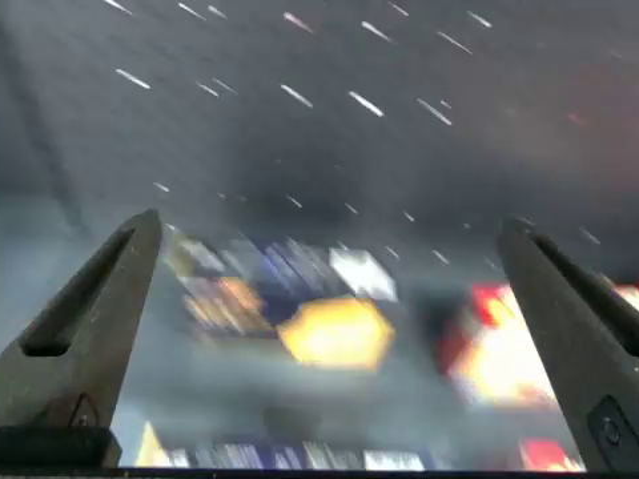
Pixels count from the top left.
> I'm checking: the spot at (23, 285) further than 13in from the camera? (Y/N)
Y.
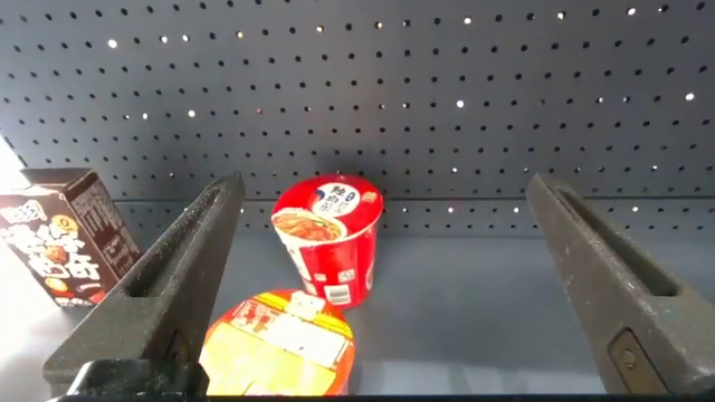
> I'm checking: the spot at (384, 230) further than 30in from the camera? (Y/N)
N.
